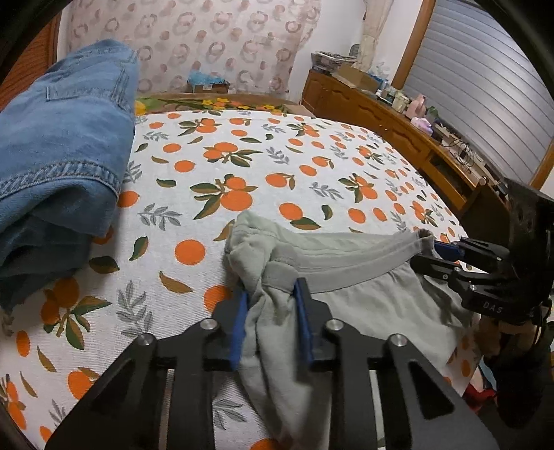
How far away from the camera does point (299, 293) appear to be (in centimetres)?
10.3

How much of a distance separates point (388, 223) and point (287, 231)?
0.423ft

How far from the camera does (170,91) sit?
1.406 m

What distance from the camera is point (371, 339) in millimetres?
68

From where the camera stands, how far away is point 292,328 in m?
0.103

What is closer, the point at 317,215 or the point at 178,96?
the point at 317,215

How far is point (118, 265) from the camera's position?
11.2cm

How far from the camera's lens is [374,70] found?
1356 millimetres

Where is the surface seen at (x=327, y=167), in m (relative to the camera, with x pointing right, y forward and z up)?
(0.067, 0.245, 0.079)

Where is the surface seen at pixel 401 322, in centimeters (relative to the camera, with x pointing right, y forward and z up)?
(10.2, 13.3, -7.0)

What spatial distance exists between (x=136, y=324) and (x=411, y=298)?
205mm

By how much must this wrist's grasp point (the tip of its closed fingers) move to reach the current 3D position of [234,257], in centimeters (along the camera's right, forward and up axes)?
(-1.9, -1.9, 2.2)

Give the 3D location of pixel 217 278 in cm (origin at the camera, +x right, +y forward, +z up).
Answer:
(-3.3, 12.8, -2.8)

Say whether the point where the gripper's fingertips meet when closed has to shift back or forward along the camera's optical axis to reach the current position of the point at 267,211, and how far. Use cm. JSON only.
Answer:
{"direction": "forward", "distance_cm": 4.4}

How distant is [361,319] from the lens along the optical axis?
0.417 ft

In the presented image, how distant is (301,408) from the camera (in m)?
0.079

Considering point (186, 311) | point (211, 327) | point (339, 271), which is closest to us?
point (211, 327)

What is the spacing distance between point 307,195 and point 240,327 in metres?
0.149

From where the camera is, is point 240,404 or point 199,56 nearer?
point 240,404

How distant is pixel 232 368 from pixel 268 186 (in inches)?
6.28

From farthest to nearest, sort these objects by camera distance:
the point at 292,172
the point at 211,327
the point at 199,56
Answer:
the point at 199,56, the point at 292,172, the point at 211,327

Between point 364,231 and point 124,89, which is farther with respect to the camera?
point 364,231

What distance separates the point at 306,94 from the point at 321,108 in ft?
1.079

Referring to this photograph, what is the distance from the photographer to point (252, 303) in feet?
0.349

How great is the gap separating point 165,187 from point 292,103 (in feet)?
4.845

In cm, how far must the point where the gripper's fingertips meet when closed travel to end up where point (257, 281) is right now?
2.7

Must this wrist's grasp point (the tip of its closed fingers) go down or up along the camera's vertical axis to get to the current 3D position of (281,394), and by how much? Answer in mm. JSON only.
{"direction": "down", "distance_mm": 45}
